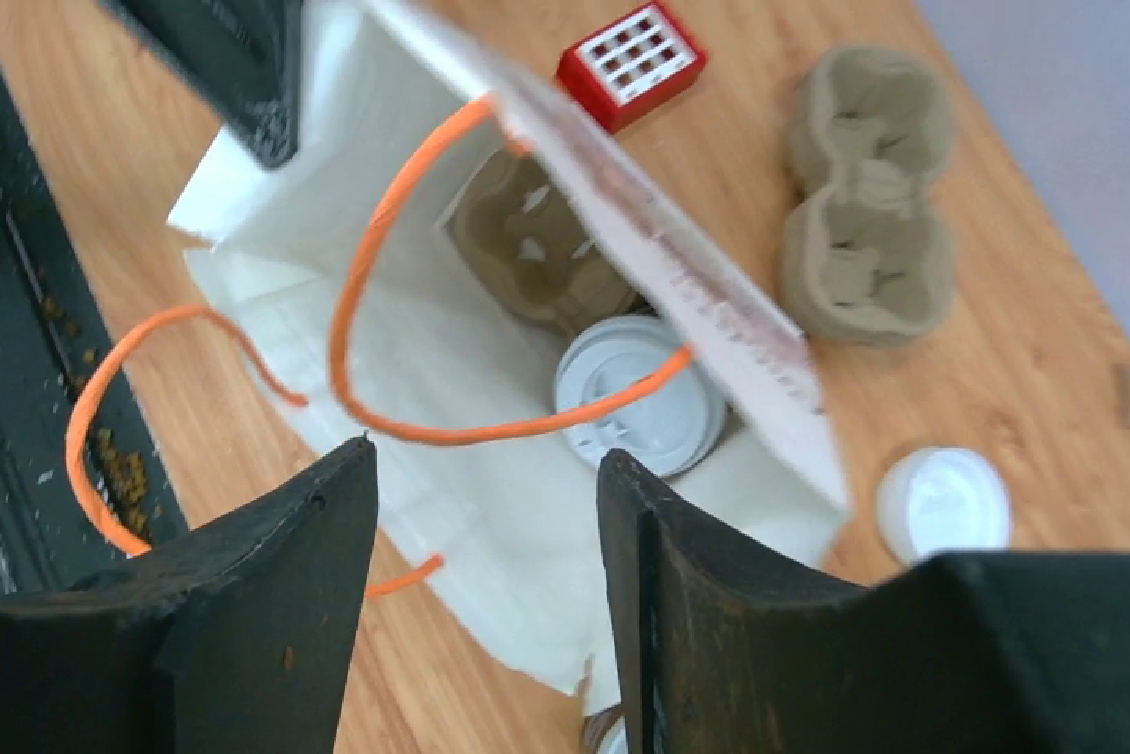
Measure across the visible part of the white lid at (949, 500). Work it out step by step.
True span ≈ 8.9 cm
Edges: (878, 512), (1005, 491)
Span in pixels = sqrt((1005 - 878)^2 + (512 - 491)^2) = 129 px
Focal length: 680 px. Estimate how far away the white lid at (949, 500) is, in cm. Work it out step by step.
Distance from the camera = focal length * true span / span in pixels = 680 * 8.9 / 129 = 46.9 cm
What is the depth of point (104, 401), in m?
0.428
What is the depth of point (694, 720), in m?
0.071
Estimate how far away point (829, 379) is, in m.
0.498
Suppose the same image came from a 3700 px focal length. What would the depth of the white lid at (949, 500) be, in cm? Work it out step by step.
Distance from the camera = focal length * true span / span in pixels = 3700 * 8.9 / 129 = 255.3 cm
